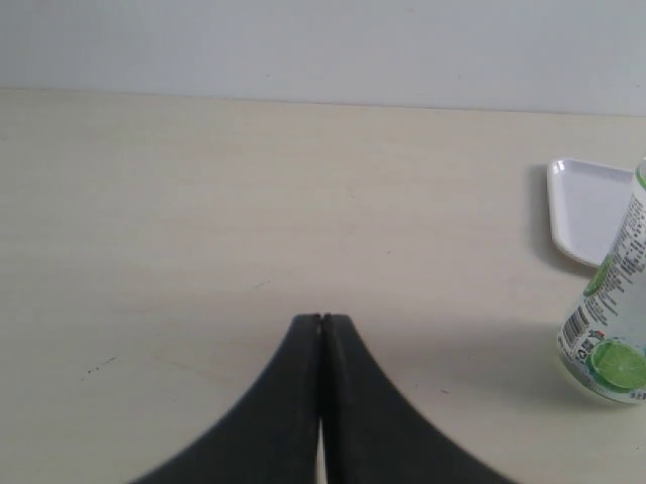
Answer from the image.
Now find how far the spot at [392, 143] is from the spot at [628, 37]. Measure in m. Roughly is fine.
Approximately 0.33 metres.
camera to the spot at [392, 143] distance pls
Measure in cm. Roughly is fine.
It's 58 centimetres away.
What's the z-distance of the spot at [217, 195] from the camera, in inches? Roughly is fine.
19 inches, roughly.
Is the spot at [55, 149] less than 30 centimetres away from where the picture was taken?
no
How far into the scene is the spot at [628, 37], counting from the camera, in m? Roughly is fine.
0.62 metres from the camera.
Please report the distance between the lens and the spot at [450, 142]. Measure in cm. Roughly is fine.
Maybe 59 centimetres.
